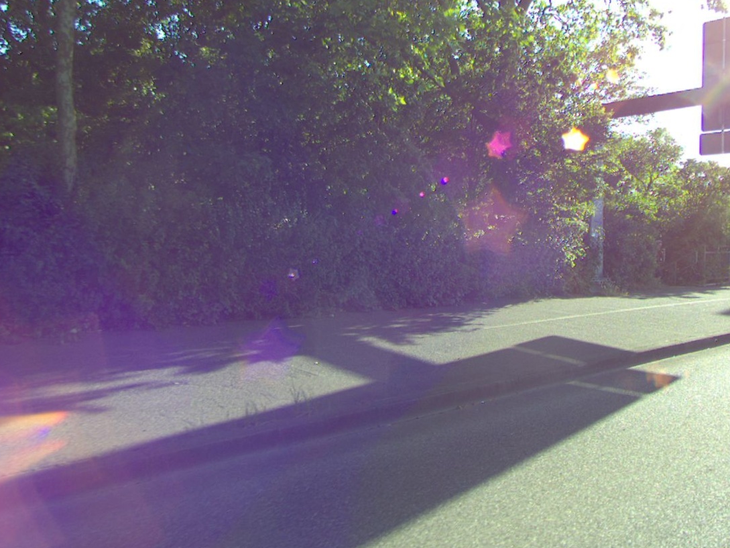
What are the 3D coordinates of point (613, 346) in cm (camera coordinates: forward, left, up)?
(871, -316, -88)

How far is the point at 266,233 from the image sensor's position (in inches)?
388

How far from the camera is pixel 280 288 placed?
1007 cm

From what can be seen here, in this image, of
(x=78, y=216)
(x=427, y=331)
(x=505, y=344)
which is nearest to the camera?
(x=78, y=216)

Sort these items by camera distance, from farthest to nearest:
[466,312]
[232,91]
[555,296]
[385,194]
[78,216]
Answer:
[555,296] → [385,194] → [466,312] → [232,91] → [78,216]

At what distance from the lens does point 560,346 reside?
8.59 meters

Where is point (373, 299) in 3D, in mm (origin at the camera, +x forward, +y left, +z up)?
(11419, -129, -407)

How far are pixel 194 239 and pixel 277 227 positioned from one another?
1.31 m

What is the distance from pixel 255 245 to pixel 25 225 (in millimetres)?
3138

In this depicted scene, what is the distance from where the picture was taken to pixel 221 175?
8956mm

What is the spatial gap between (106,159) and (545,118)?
27.3ft

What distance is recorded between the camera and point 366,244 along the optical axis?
1133 centimetres

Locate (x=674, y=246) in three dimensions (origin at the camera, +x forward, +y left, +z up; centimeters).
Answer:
(2251, -1022, 89)

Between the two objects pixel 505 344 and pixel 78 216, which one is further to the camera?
pixel 505 344

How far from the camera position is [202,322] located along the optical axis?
361 inches

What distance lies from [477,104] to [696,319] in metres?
6.07

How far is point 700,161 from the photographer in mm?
23770

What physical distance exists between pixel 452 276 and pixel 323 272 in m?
3.41

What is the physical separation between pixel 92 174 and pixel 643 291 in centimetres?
1294

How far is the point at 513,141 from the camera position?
14652 millimetres

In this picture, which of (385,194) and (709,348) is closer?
(709,348)

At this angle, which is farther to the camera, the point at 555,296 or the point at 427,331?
the point at 555,296

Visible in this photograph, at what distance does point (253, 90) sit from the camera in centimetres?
953
